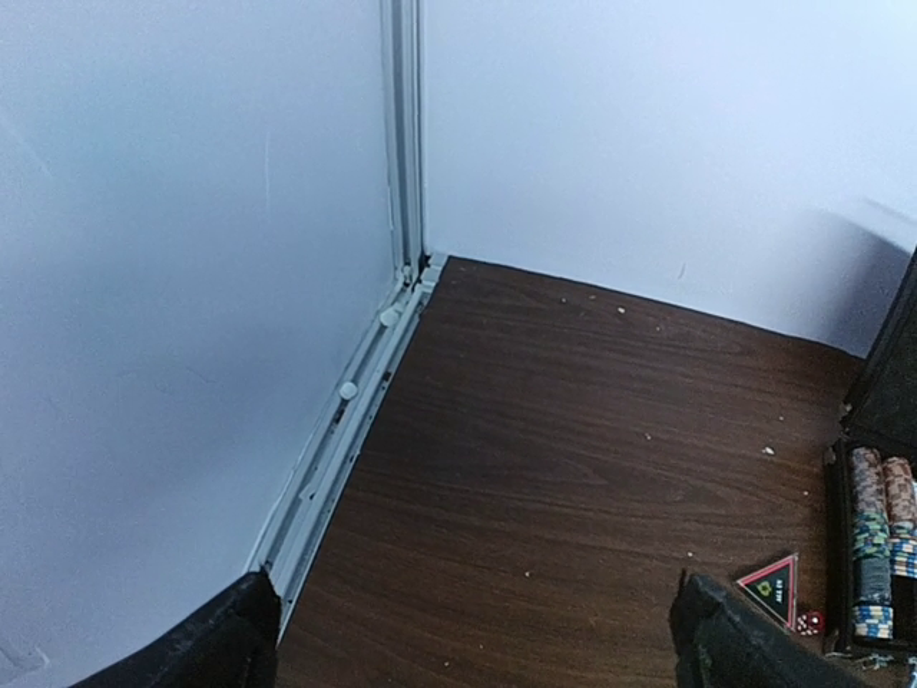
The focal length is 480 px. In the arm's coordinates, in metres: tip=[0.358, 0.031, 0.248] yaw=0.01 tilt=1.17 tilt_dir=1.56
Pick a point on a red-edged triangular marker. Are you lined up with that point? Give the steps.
Red-edged triangular marker: at (768, 586)
Going straight down, the gripper lands at: (455, 684)
Gap right in the picture ~ 0.246 m
Gap up in the picture ~ 0.052 m
Picture right, in the arm's axes = (cos(yaw), sin(yaw)) = (cos(0.01), sin(0.01)) = (1.000, 0.010)
Picture up, in the arm's axes = (-sin(yaw), cos(yaw)) = (-0.010, 1.000)
Move = gap right * picture right + gap up * picture up = 0.246 * (1.000, 0.010) + 0.052 * (-0.010, 1.000) = (0.245, 0.054) m
Target = tip + move = (0.358, 0.031) + (0.245, 0.054) = (0.603, 0.085) m
Length of the move = sqrt(0.245**2 + 0.054**2) = 0.251 m
Lined up (within 0.02 m)? 0.251 >= 0.02, so no
